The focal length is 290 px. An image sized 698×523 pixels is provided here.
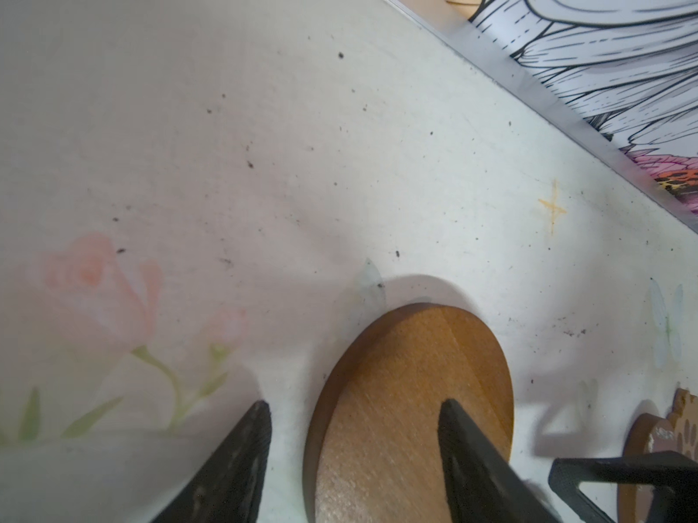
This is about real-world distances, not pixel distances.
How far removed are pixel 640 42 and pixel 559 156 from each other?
0.236 ft

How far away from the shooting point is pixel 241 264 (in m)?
0.097

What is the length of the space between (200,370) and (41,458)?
0.121 feet

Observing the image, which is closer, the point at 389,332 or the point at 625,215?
the point at 389,332

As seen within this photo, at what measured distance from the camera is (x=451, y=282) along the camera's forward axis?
144mm

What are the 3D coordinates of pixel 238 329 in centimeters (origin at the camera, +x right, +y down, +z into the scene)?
(-3.6, 2.1, 9.7)

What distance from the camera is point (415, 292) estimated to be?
133mm

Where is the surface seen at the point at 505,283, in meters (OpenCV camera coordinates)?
(0.089, 0.011, 0.166)

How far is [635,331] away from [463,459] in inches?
11.51

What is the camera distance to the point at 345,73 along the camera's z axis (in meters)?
0.116

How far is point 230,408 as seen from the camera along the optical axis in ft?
0.315

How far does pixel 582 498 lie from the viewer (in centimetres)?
16.3

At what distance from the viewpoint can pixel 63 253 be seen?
0.251ft

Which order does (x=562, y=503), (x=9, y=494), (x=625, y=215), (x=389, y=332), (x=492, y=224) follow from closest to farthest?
1. (x=9, y=494)
2. (x=389, y=332)
3. (x=492, y=224)
4. (x=562, y=503)
5. (x=625, y=215)

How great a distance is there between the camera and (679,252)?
0.325m

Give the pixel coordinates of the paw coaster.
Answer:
[682,427]

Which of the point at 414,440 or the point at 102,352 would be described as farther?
the point at 414,440
